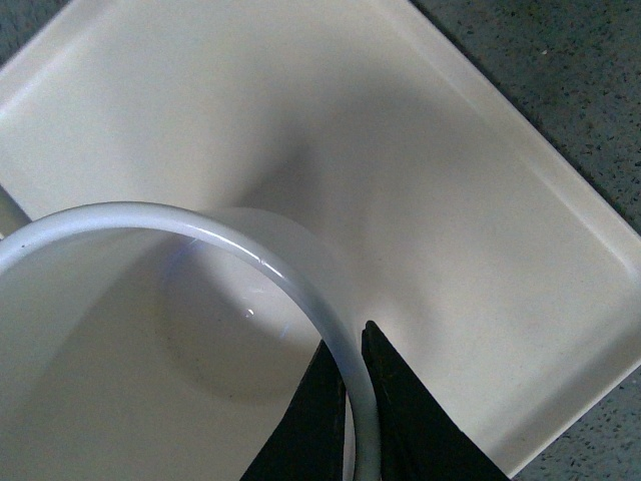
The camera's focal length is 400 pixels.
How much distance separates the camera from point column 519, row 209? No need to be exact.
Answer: 0.18 metres
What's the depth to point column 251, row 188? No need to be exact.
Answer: 0.19 metres
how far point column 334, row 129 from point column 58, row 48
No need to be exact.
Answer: 0.14 metres
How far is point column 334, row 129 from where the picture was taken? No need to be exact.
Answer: 0.19 metres
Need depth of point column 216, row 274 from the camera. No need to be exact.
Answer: 0.18 metres
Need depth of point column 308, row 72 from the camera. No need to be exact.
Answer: 0.19 metres
